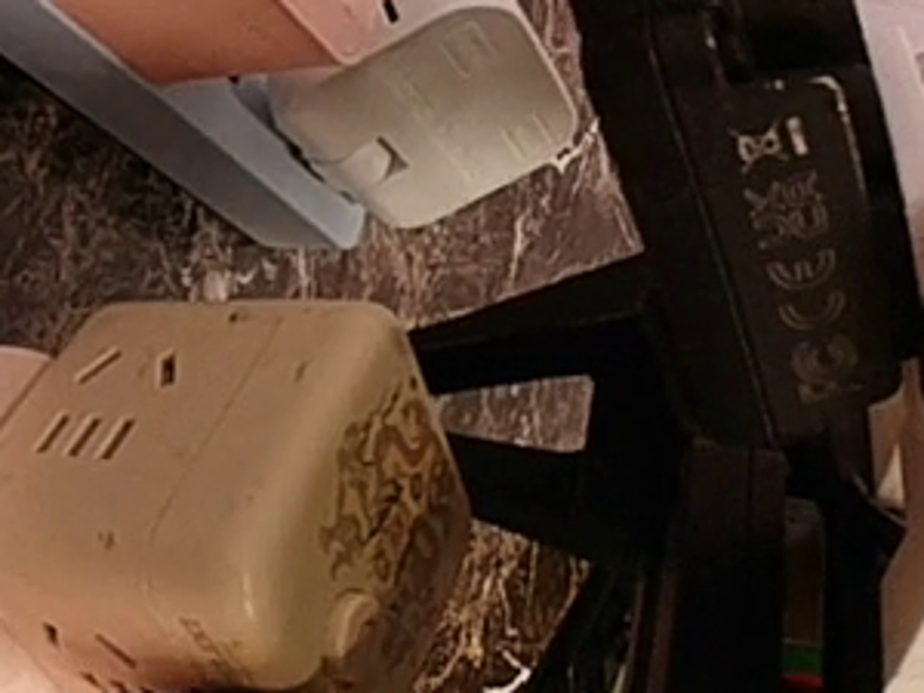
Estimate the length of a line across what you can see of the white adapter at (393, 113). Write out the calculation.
Physical size ~ 5.6 cm
Opposite edges: (311, 162), (534, 31)
Size in the image = sqrt((534 - 311)**2 + (162 - 31)**2) = 259 px
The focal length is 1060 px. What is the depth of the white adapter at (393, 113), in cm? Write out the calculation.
Depth = focal length * physical size / size in the image = 1060 * 5.6 / 259 = 22.9 cm
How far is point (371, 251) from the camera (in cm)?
32.4
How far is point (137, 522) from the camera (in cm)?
13.0
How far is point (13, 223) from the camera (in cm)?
19.6
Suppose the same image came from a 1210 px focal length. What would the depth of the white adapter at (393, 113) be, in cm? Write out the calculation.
Depth = focal length * physical size / size in the image = 1210 * 5.6 / 259 = 26.2 cm
